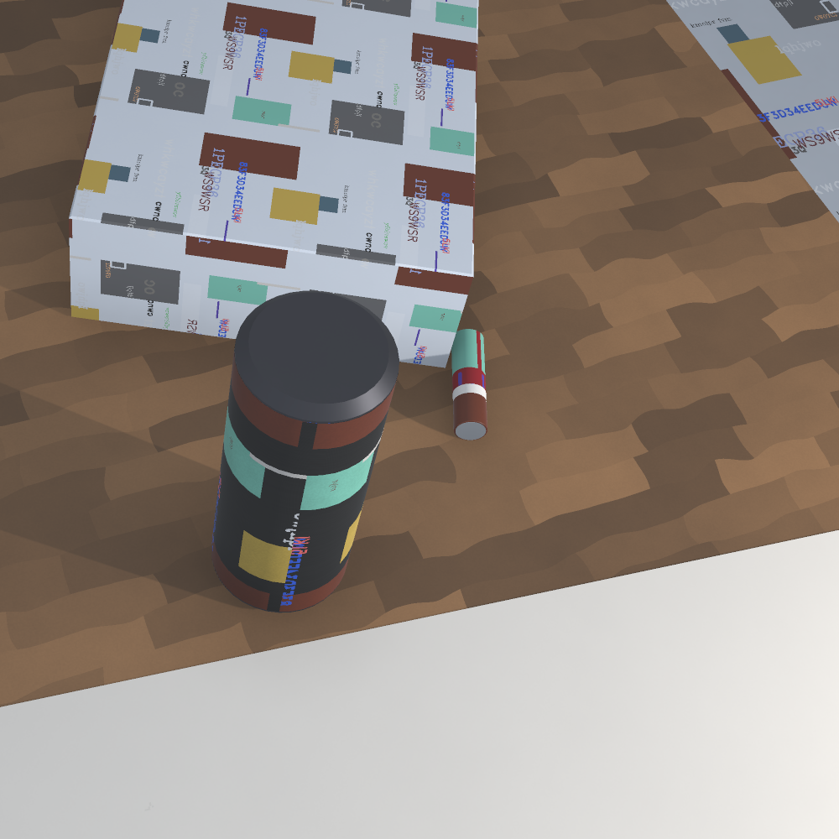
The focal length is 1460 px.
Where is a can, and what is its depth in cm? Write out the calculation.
Location: (299, 446)
Edges: (223, 442), (374, 461)
Span in pixels = sqrt((374 - 223)^2 + (461 - 442)^2) = 152 px
Actual span: about 5.1 cm
Distance from the camera = focal length * actual span / span in pixels = 1460 * 5.1 / 152 = 49.0 cm
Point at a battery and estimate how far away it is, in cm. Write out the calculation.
Location: (469, 385)
Edges: (452, 385), (485, 384)
Span in pixels = sqrt((485 - 452)^2 + (385 - 384)^2) = 33 px
Actual span: about 1.4 cm
Distance from the camera = focal length * actual span / span in pixels = 1460 * 1.4 / 33 = 61.9 cm
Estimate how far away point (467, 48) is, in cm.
67.3
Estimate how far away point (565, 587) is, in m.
0.587
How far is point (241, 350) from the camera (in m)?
0.462
